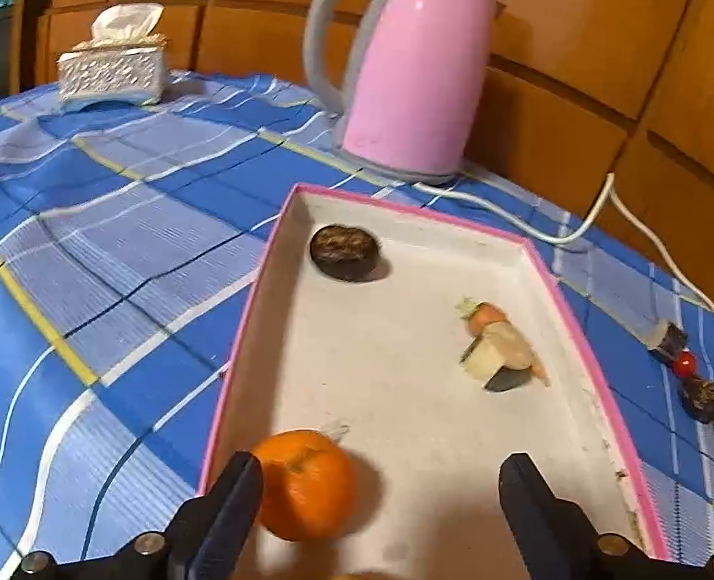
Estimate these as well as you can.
Point to a dark round fruit, then give the depth in mm. 344,253, 248 mm
Point to the large orange, then give the depth in mm. 306,482, 116 mm
how far away is the tissue box from the camera in this shot
(in mm) Roughly is fine. 458
